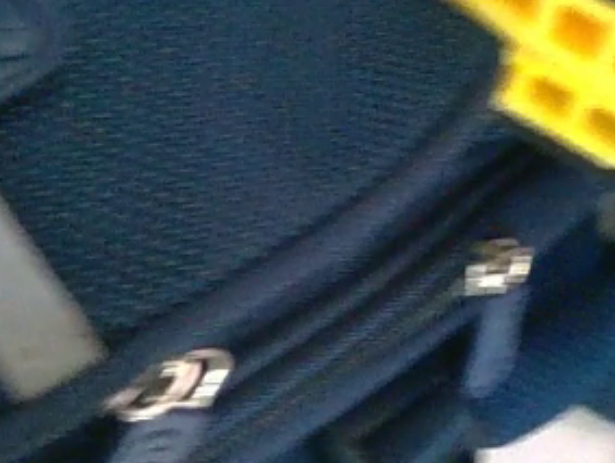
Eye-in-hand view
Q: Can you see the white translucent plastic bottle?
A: No
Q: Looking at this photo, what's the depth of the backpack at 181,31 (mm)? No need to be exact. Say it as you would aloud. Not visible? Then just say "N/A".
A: One hundred twenty millimetres
